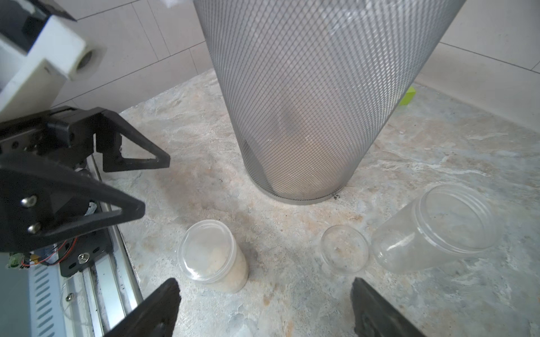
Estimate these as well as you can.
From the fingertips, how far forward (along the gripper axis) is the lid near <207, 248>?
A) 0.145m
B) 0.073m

B

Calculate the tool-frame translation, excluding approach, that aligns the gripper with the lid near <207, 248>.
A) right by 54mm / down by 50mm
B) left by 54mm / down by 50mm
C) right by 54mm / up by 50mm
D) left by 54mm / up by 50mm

B

